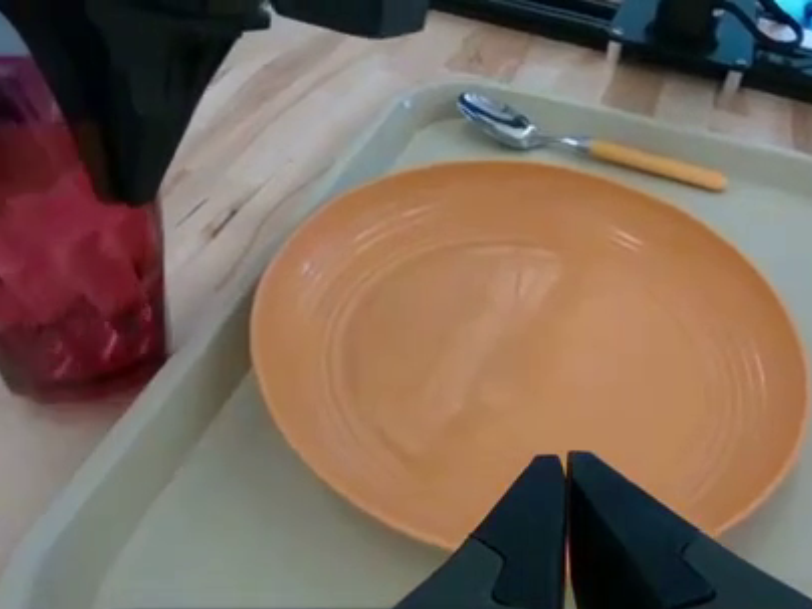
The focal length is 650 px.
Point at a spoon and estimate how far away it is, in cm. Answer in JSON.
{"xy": [507, 127], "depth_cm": 44.4}
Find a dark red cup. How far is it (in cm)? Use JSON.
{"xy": [43, 254], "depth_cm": 22.3}
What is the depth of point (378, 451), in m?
0.259
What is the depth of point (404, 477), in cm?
25.2
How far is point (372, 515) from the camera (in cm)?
21.6
